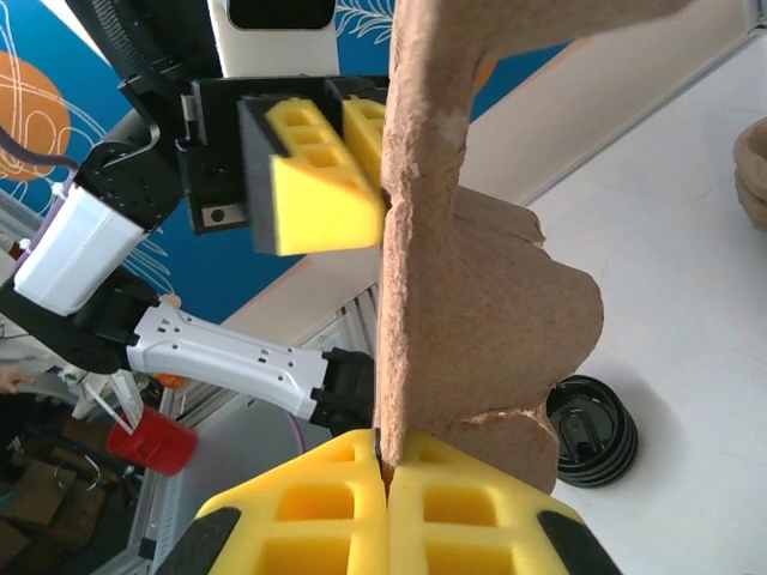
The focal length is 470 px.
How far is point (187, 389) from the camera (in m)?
1.03
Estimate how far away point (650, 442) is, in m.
0.41
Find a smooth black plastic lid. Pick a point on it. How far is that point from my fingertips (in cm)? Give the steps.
Where the fingertips would meet: at (387, 455), depth ~ 9.4 cm
Smooth black plastic lid: at (595, 428), depth ~ 40.3 cm
Forward = object depth - fingertip depth = 40.3 - 9.4 = 30.9 cm
Right of the fingertips ~ 18.3 cm
Down from the fingertips ~ 8.8 cm
Straight-line distance = sqrt(forward**2 + right**2 + down**2) = sqrt(30.9**2 + 18.3**2 + 8.8**2) = 37.0 cm
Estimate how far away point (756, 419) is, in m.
0.37
